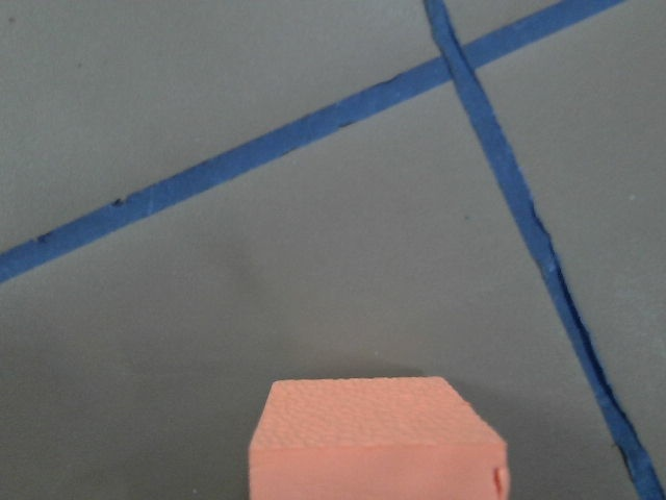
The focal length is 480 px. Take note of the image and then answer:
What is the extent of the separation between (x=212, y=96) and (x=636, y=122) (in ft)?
0.536

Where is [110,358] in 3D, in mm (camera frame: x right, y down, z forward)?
(-84, 40, 182)

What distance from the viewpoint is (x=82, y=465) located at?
18.0 cm

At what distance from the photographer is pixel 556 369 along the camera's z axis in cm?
18.4

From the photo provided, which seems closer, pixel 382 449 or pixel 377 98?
pixel 382 449

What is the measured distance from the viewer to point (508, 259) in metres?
0.185

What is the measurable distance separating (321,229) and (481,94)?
0.081 m

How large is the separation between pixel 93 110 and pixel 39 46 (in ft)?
0.108

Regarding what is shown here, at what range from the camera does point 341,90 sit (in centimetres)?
18.5

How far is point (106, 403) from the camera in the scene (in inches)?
7.13

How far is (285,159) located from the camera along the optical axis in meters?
0.184

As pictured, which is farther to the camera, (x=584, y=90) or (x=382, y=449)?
(x=584, y=90)

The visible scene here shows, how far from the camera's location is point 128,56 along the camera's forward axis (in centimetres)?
18.4

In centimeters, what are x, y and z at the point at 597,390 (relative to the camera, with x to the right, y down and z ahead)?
(10.1, 5.2, 18.4)

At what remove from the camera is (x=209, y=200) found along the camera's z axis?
0.183 metres

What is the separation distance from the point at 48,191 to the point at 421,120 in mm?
144

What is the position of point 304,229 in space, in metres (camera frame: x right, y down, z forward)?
(-0.011, -0.009, 0.183)

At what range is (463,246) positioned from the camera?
184 millimetres

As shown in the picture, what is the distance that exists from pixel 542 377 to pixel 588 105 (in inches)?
4.17

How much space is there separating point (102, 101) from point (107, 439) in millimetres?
127

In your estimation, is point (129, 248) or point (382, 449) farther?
point (129, 248)
